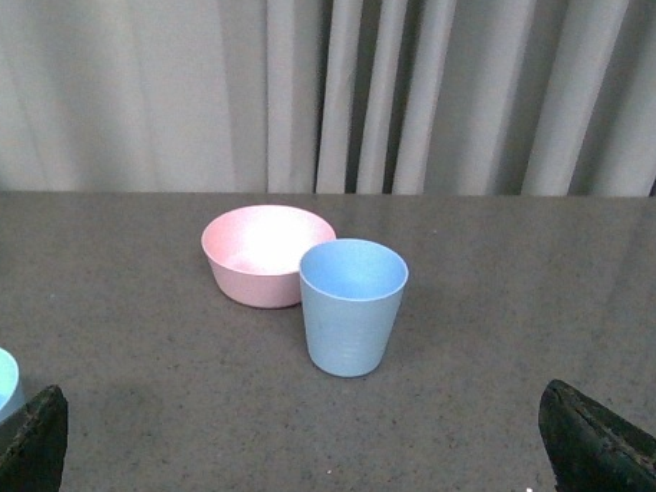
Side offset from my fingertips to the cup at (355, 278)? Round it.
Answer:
0.07 metres to the right
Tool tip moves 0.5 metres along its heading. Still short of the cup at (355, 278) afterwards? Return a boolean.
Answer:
False
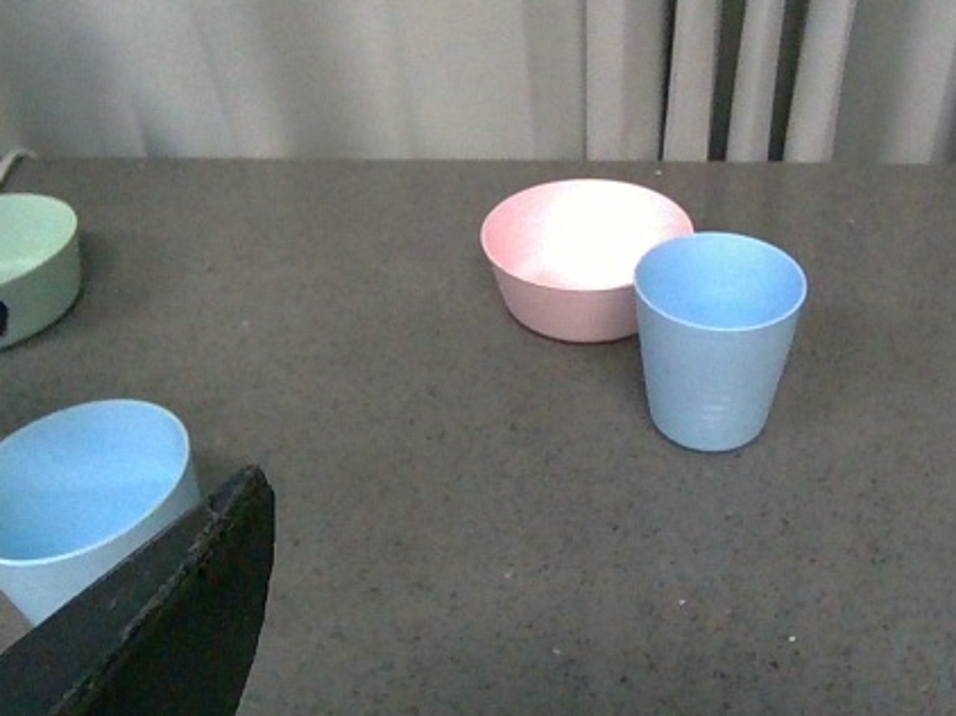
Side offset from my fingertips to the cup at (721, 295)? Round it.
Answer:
0.07 metres to the right
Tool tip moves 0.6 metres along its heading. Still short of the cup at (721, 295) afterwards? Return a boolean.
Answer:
False
